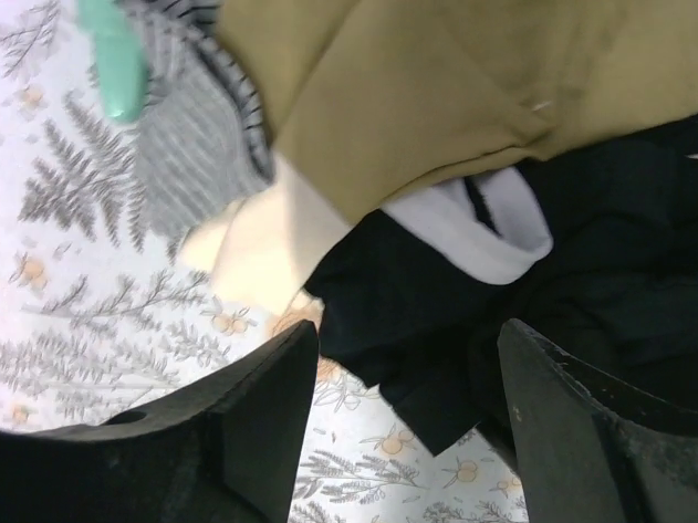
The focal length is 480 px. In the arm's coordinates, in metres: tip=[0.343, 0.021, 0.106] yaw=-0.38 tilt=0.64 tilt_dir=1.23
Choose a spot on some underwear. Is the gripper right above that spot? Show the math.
Underwear: at (424, 293)
Where the gripper would land: (412, 293)
Gap right in the picture ~ 0.004 m
Gap up in the picture ~ 0.001 m
Picture right, in the arm's axes = (cos(yaw), sin(yaw)) = (cos(-0.38), sin(-0.38)) = (0.929, -0.371)
Picture up, in the arm's axes = (-sin(yaw), cos(yaw)) = (0.371, 0.929)
Move = gap right * picture right + gap up * picture up = 0.004 * (0.929, -0.371) + 0.001 * (0.371, 0.929) = (0.004, -0.001) m
New position = tip + move = (0.343, 0.021) + (0.004, -0.001) = (0.347, 0.020) m
Distance to move = sqrt(0.004**2 + (-0.001)**2) = 0.004 m
Lined up (within 0.02 m)? 0.004 < 0.02, so yes
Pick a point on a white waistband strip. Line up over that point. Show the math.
White waistband strip: at (479, 238)
Where the gripper would land: (412, 293)
Gap right in the picture ~ 0.024 m
Gap up in the picture ~ 0.024 m
Picture right, in the arm's axes = (cos(yaw), sin(yaw)) = (cos(-0.38), sin(-0.38)) = (0.929, -0.371)
Picture up, in the arm's axes = (-sin(yaw), cos(yaw)) = (0.371, 0.929)
Move = gap right * picture right + gap up * picture up = 0.024 * (0.929, -0.371) + 0.024 * (0.371, 0.929) = (0.031, 0.013) m
New position = tip + move = (0.343, 0.021) + (0.031, 0.013) = (0.374, 0.034) m
Distance to move = sqrt(0.031**2 + 0.013**2) = 0.034 m
Lined up before the move (within 0.02 m)? 0.034 >= 0.02, so no
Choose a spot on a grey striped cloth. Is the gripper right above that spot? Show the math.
Grey striped cloth: at (197, 133)
Where the gripper would land: (412, 293)
Gap right in the picture ~ -0.086 m
Gap up in the picture ~ 0.062 m
Picture right, in the arm's axes = (cos(yaw), sin(yaw)) = (cos(-0.38), sin(-0.38)) = (0.929, -0.371)
Picture up, in the arm's axes = (-sin(yaw), cos(yaw)) = (0.371, 0.929)
Move = gap right * picture right + gap up * picture up = -0.086 * (0.929, -0.371) + 0.062 * (0.371, 0.929) = (-0.057, 0.090) m
New position = tip + move = (0.343, 0.021) + (-0.057, 0.090) = (0.286, 0.111) m
Distance to move = sqrt((-0.057)**2 + 0.090**2) = 0.107 m
Lined up (within 0.02 m)? 0.107 >= 0.02, so no
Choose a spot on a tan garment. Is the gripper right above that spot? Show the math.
Tan garment: at (490, 77)
Where the gripper would land: (412, 293)
Gap right in the picture ~ 0.031 m
Gap up in the picture ~ 0.084 m
Picture right, in the arm's axes = (cos(yaw), sin(yaw)) = (cos(-0.38), sin(-0.38)) = (0.929, -0.371)
Picture up, in the arm's axes = (-sin(yaw), cos(yaw)) = (0.371, 0.929)
Move = gap right * picture right + gap up * picture up = 0.031 * (0.929, -0.371) + 0.084 * (0.371, 0.929) = (0.060, 0.067) m
New position = tip + move = (0.343, 0.021) + (0.060, 0.067) = (0.403, 0.088) m
Distance to move = sqrt(0.060**2 + 0.067**2) = 0.090 m
Lined up (within 0.02 m)? 0.090 >= 0.02, so no
